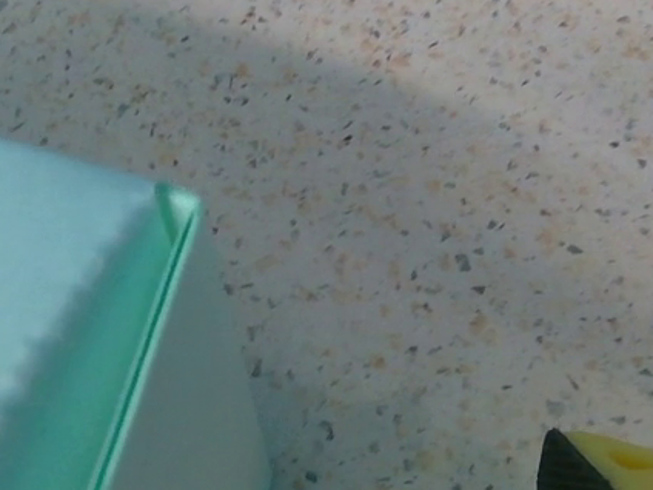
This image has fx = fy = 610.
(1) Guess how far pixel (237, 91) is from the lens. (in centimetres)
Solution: 16.7 cm
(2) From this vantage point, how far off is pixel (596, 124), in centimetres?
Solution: 15.8 cm
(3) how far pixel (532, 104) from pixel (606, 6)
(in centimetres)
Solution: 4.0 cm
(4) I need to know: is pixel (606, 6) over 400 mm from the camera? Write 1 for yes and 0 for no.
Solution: 0
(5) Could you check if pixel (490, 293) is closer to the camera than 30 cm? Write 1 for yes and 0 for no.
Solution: 1
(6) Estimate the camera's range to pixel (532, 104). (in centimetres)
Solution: 16.1 cm
